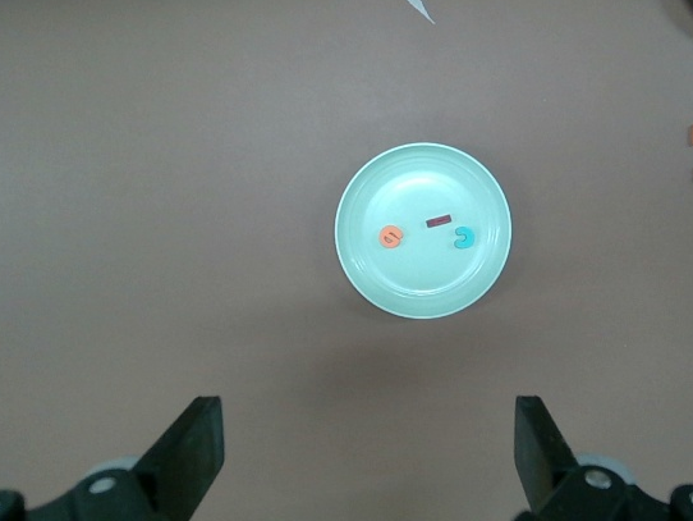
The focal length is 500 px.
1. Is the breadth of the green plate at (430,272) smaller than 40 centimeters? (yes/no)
yes
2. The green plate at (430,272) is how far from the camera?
57.8 centimeters
